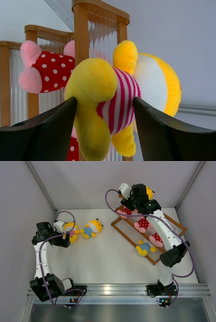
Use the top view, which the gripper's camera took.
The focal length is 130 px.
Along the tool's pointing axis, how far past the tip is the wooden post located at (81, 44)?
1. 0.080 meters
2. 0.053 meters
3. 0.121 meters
1
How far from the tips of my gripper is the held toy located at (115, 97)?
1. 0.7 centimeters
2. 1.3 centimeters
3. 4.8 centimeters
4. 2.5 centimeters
4
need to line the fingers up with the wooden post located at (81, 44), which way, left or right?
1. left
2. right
1
